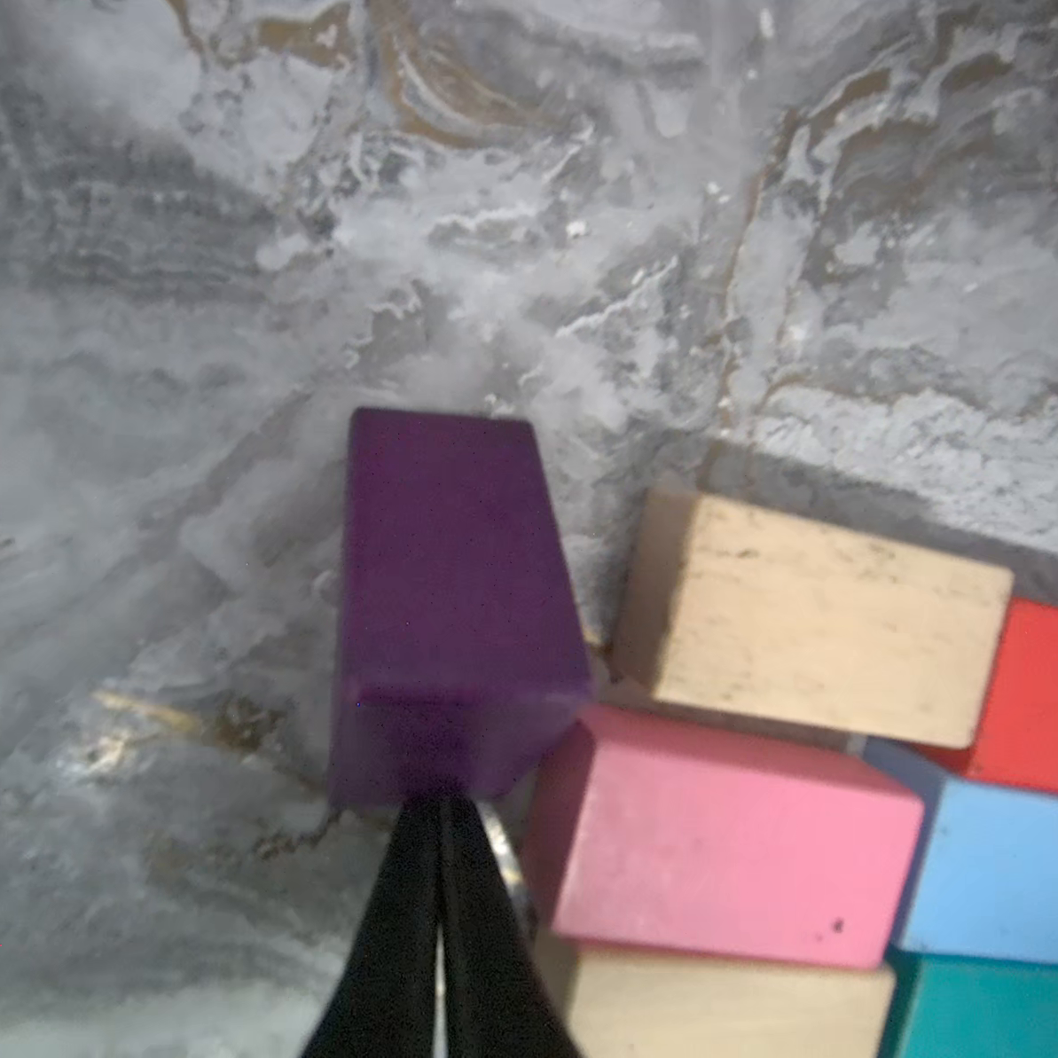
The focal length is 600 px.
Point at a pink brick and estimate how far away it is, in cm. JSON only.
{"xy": [707, 842], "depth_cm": 9.1}
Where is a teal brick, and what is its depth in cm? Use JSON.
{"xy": [973, 1007], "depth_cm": 10.5}
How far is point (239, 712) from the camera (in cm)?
9.1
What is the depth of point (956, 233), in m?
0.105
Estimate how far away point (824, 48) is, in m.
0.097
